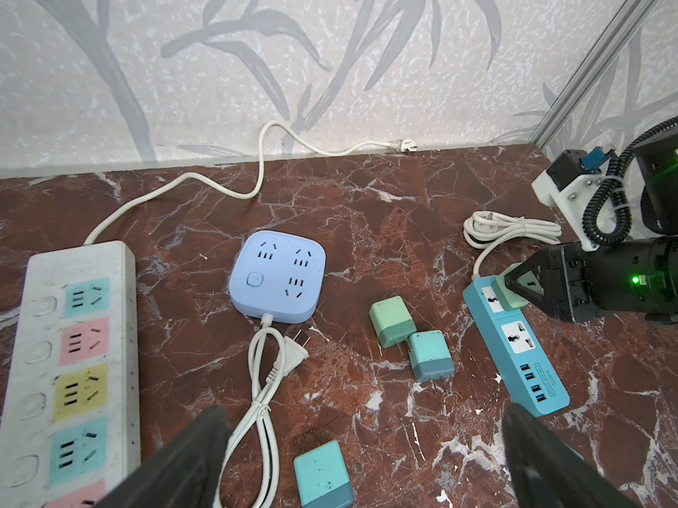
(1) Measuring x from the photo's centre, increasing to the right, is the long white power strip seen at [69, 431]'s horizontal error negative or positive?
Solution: negative
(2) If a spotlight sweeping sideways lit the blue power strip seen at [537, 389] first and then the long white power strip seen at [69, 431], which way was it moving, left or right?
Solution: left
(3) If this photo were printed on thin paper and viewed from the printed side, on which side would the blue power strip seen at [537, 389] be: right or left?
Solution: right
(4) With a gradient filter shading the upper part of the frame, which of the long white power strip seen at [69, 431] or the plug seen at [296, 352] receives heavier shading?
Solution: the plug
